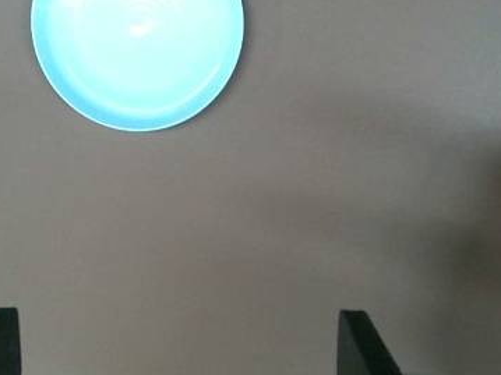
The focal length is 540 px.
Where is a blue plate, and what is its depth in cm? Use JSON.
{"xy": [138, 24], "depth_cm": 47.8}
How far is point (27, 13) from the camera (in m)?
0.49
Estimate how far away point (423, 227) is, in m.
0.50
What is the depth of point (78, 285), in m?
0.53
